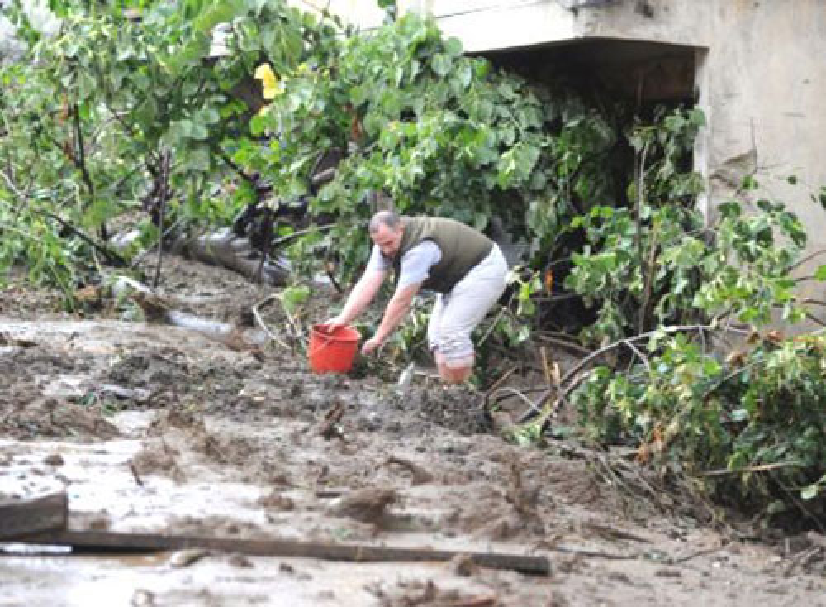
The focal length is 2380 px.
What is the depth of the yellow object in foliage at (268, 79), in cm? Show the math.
Opposite edges: (260, 64), (275, 98)
Physical size ≈ 30.8 cm
Size in the image = √((275 - 260)² + (98 - 64)²) = 37 px
Depth = focal length × physical size / size in the image = 2380 × 30.8 / 37 = 1981.2 cm
